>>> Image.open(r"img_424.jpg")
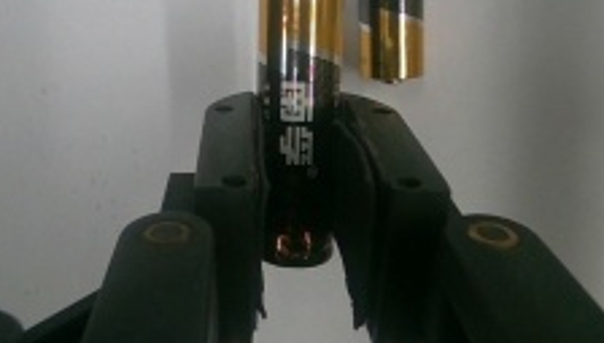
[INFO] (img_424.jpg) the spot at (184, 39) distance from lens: 13.2 centimeters
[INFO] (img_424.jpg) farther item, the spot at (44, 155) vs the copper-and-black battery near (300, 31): the spot at (44, 155)
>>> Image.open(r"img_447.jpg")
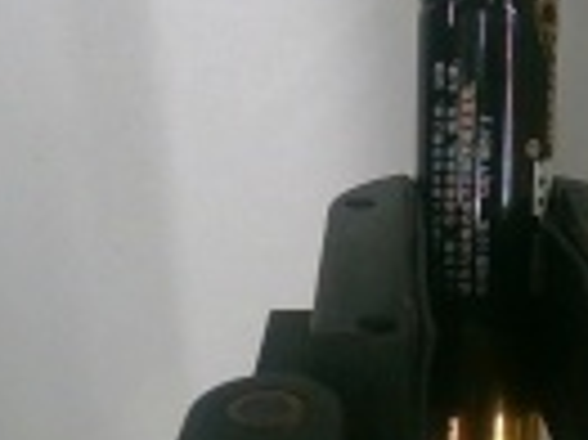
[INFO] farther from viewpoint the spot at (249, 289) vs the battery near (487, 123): the spot at (249, 289)
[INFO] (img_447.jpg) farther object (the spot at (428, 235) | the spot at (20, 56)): the spot at (20, 56)
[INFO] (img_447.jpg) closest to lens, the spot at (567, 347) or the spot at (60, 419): the spot at (567, 347)
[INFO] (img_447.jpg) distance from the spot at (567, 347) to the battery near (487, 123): 2.4 centimeters
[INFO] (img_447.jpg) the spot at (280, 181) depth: 21.6 centimeters
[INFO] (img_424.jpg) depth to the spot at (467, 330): 6.7 centimeters
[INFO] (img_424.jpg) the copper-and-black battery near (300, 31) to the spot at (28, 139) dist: 8.1 centimeters
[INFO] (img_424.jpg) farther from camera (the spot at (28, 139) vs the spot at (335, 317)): the spot at (335, 317)
